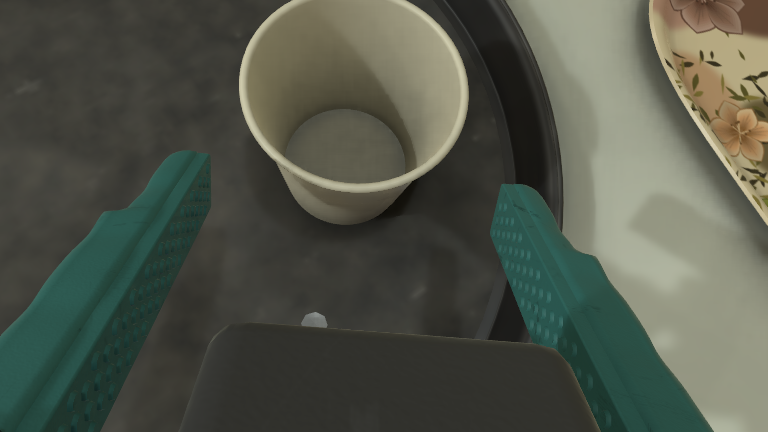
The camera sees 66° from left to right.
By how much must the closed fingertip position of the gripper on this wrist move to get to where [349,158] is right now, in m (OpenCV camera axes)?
(-0.007, -0.019, 0.087)

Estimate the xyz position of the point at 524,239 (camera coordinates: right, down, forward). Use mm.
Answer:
(34, 6, 144)

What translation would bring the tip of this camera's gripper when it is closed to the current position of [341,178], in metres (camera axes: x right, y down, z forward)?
(-0.010, -0.010, 0.084)

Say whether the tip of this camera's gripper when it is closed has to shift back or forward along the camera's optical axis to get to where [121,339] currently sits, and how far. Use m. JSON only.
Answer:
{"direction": "back", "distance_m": 0.068}

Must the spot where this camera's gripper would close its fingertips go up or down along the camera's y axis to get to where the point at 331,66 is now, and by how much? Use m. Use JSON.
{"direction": "up", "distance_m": 0.053}

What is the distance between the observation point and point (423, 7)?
0.949ft

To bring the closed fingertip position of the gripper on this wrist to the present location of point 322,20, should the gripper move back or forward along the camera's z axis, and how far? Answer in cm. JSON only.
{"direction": "forward", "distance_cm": 4.0}

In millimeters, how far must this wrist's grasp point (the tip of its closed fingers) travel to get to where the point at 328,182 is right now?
13

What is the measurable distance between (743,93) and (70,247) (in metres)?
0.322

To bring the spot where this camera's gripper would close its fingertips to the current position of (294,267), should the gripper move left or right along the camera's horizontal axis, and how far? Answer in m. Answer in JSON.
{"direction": "left", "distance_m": 0.029}

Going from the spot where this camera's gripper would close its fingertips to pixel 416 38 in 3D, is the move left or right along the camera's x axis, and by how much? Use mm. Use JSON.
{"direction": "right", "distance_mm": 19}

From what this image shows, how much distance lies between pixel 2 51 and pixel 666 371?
0.931 ft

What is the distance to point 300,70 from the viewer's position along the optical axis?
8.87 inches

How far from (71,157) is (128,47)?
5.7 centimetres

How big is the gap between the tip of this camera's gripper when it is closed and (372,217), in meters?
0.082

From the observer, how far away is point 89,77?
0.259 m

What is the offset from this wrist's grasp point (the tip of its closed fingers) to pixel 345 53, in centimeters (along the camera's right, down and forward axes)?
(-0.7, -5.7, 5.9)

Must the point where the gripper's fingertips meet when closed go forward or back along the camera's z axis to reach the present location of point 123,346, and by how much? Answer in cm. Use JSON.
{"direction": "back", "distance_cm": 6.7}

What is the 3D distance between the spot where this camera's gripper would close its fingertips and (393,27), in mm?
75

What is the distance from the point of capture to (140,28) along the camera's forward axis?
26.8 cm
